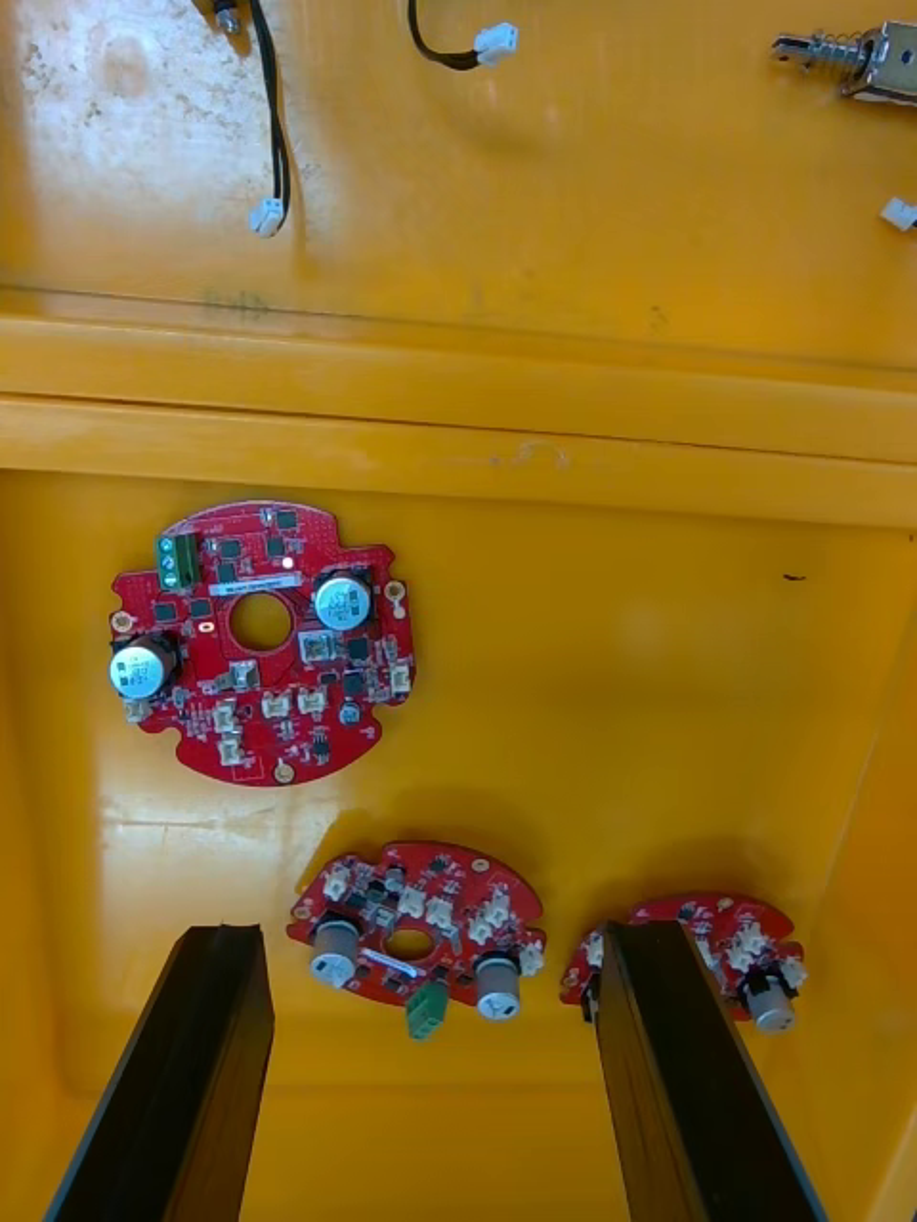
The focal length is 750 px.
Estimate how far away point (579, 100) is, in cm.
19.6
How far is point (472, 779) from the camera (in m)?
0.267
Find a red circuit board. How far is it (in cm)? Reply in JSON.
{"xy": [276, 715], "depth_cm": 23.2}
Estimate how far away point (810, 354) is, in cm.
22.3
